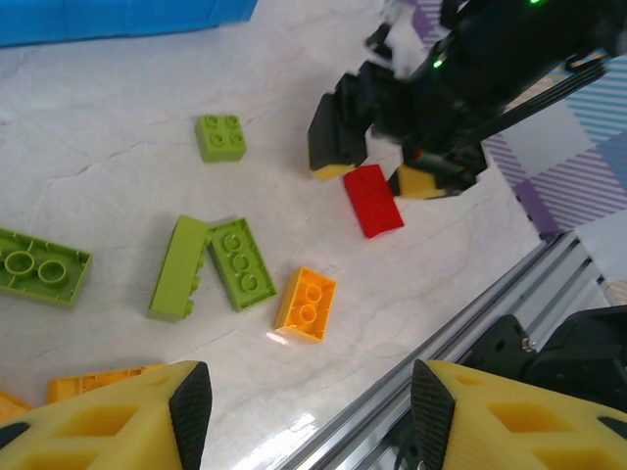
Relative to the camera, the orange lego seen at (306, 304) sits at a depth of 11 inches.
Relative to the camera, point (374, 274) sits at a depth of 14 inches.
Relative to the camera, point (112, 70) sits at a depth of 12 inches.
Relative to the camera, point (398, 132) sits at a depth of 10 inches.
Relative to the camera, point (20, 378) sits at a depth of 8 inches.
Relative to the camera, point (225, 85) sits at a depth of 13 inches.
